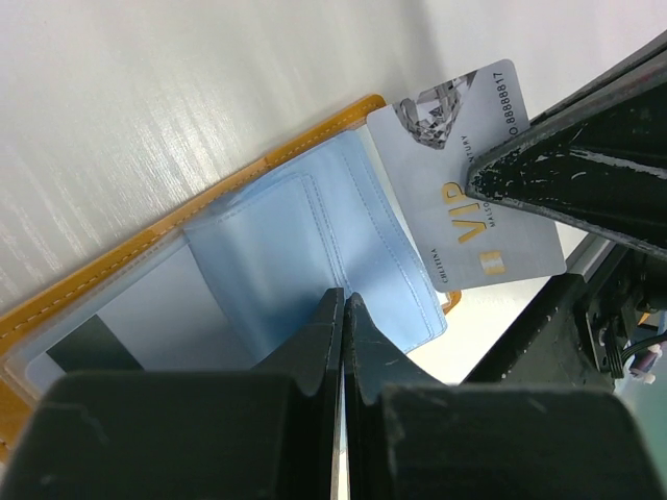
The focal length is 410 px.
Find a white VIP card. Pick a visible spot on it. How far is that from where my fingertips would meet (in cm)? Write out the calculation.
Where the fingertips would meet: at (341, 303), depth ~ 14.9 cm
White VIP card: at (473, 244), depth ~ 16.4 cm
Forward = object depth - fingertip depth = 16.4 - 14.9 = 1.5 cm
Right of the fingertips ~ 5.4 cm
Down from the fingertips ~ -2.2 cm
Straight-line distance = sqrt(forward**2 + right**2 + down**2) = sqrt(1.5**2 + 5.4**2 + (-2.2)**2) = 6.0 cm
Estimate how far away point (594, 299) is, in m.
0.277
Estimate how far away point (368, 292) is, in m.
0.154
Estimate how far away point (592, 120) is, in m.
0.120
